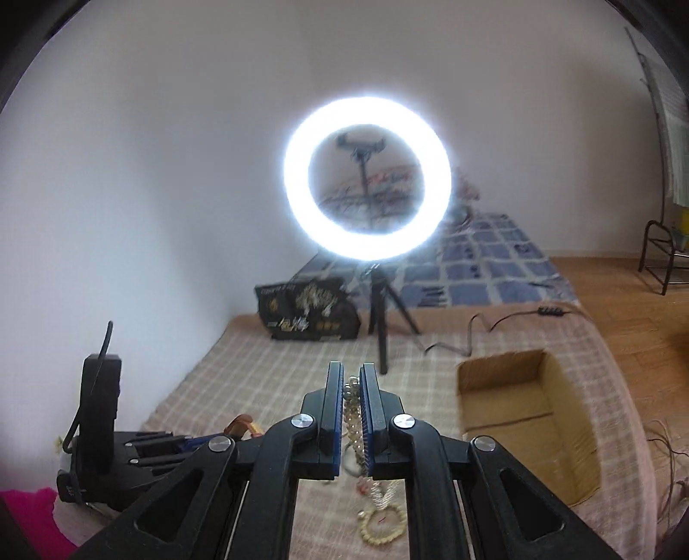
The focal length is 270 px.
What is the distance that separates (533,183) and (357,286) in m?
1.32

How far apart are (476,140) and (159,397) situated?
181.5cm

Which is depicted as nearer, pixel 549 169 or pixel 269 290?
pixel 269 290

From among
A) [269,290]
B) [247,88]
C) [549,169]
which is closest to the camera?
[269,290]

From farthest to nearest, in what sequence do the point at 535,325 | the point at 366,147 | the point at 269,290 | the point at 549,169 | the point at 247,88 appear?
the point at 549,169 → the point at 247,88 → the point at 269,290 → the point at 535,325 → the point at 366,147

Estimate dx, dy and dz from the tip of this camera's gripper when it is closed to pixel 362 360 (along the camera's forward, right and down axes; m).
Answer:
(0.401, 0.032, 0.087)

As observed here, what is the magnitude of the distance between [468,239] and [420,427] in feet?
3.70

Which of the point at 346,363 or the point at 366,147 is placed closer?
the point at 366,147

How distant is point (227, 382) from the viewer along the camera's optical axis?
0.54 meters

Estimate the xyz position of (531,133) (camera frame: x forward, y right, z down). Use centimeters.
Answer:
(104.0, 108.0, -97.0)

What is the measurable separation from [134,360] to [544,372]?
0.81m

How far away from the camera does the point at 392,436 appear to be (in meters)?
0.07

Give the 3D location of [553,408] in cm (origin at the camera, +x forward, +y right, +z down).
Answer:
(28.9, 31.7, 16.7)

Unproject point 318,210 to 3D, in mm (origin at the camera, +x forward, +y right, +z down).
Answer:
(424, -47, -148)

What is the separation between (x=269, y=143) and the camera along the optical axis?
930mm

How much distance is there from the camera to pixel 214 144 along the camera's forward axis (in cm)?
66.5

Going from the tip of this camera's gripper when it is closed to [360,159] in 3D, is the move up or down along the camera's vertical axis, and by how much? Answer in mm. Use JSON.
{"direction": "up", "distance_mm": 242}

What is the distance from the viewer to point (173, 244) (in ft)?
1.87

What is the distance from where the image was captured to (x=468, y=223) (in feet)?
3.46

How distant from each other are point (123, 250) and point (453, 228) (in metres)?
1.19

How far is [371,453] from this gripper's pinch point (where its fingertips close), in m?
0.06

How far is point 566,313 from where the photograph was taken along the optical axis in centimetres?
46.4

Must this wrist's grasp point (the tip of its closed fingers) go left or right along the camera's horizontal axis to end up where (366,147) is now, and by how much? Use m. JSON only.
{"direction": "right", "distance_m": 0.027}

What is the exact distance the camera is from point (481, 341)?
19.05 inches

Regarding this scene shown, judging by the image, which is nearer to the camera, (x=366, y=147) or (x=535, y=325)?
(x=366, y=147)

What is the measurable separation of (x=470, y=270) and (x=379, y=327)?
48.5 centimetres

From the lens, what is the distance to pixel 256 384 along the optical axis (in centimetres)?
52.0
